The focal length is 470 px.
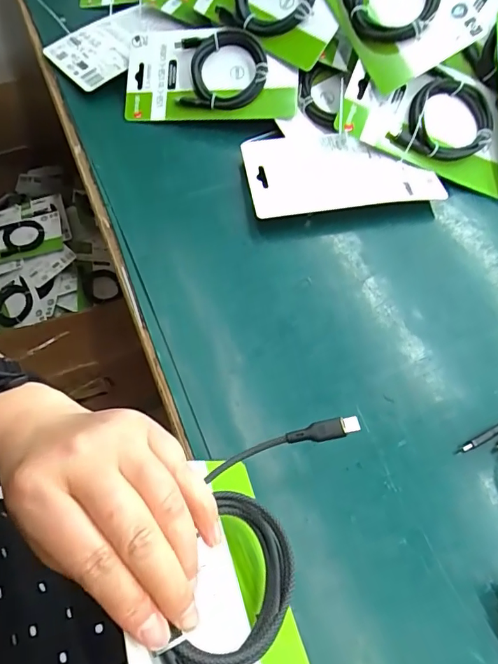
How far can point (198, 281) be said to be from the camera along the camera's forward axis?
0.402m

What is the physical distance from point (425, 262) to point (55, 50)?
1.486 ft

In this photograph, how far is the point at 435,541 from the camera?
0.315 m

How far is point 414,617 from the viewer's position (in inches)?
11.50

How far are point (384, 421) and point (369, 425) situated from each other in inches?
0.46

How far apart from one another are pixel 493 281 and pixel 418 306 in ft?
0.244

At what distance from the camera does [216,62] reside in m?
0.493

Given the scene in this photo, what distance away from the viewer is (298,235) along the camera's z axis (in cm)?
44.1

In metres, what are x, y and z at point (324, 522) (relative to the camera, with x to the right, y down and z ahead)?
(0.051, 0.128, 0.317)

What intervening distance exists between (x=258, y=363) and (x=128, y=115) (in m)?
0.309

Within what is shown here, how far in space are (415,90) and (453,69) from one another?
40mm

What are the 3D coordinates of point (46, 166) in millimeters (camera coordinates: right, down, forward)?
(-483, -396, 1130)

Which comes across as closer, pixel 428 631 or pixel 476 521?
pixel 428 631

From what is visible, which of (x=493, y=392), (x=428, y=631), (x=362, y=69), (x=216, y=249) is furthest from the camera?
(x=362, y=69)

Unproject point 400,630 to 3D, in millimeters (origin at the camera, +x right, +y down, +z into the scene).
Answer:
(93, 182, 288)

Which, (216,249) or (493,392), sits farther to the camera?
(216,249)

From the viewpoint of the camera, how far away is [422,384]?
36.7 cm

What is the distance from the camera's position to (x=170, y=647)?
0.195m

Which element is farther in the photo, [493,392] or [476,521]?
[493,392]

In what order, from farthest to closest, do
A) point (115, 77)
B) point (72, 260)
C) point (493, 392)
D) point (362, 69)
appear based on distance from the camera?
point (72, 260) → point (115, 77) → point (362, 69) → point (493, 392)

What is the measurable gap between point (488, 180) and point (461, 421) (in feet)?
0.814

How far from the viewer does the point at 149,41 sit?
501 millimetres

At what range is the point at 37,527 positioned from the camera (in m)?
0.184
